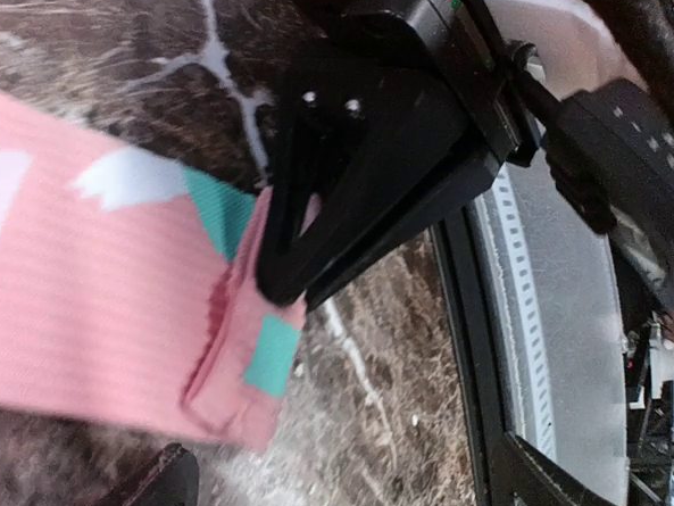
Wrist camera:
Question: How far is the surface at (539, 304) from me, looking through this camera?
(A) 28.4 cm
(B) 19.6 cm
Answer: A

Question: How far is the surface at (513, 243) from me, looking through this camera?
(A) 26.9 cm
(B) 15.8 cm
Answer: A

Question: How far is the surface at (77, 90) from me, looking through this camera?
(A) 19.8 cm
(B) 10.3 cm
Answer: B

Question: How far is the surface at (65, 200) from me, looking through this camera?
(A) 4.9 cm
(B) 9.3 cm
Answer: B

